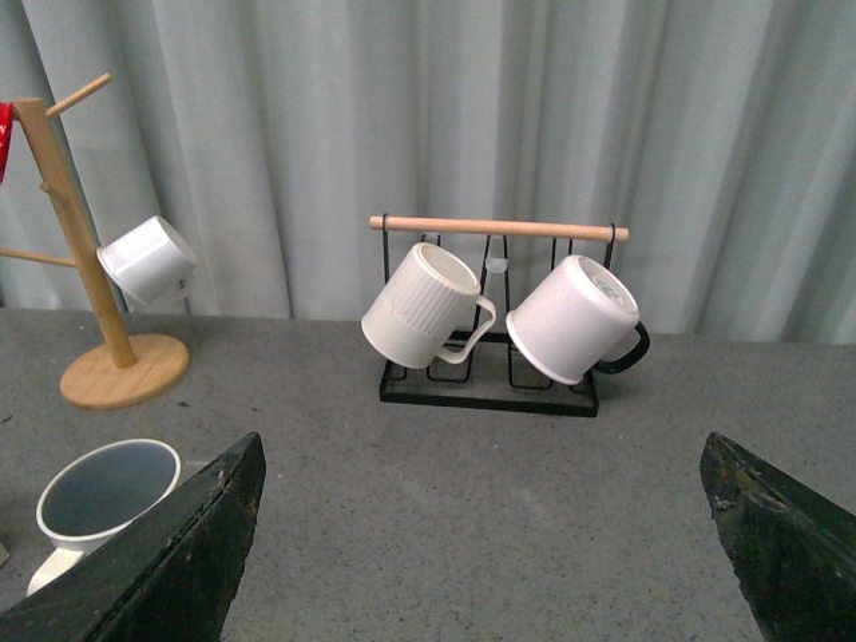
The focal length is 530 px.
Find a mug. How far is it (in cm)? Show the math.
Location: (408, 324)
Endpoints: (397, 363), (466, 266)
Apparent size = √((466 − 397)² + (363 − 266)²) = 119 px
Physical size ≈ 11.4 cm
Depth = focal length × physical size ÷ apparent size = 530 × 11.4 ÷ 119 = 50.8 cm
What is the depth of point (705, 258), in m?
0.63
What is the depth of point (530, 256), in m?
0.57
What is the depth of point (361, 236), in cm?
64.1
